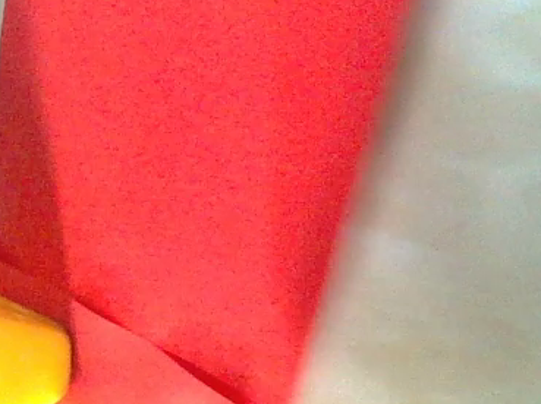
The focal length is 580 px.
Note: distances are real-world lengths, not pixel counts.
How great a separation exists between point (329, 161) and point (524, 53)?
0.03m

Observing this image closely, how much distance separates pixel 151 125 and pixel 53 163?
3.0cm

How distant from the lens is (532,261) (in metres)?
0.08

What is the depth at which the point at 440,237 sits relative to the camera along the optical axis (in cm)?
9.0

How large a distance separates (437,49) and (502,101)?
12mm

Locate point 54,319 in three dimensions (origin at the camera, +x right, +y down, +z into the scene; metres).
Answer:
(-0.052, 0.028, 0.132)

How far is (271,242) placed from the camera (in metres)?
0.10

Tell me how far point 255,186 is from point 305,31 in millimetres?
27

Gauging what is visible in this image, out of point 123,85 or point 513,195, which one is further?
point 123,85

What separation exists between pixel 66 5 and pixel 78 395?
8.9 cm

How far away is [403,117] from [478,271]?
26 millimetres

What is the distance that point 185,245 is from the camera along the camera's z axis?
0.11 m

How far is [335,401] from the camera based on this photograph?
9.9 cm

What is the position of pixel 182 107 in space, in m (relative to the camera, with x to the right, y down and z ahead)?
(-0.017, -0.018, 0.112)

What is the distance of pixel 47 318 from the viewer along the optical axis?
0.428 feet

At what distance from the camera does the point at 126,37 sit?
11.7 cm

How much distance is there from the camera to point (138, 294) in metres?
0.12

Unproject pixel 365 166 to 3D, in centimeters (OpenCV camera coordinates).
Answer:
(1.5, -0.6, 9.5)

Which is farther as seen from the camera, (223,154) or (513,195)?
(223,154)

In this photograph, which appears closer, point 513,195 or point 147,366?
point 513,195

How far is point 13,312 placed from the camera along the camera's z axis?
0.12 metres
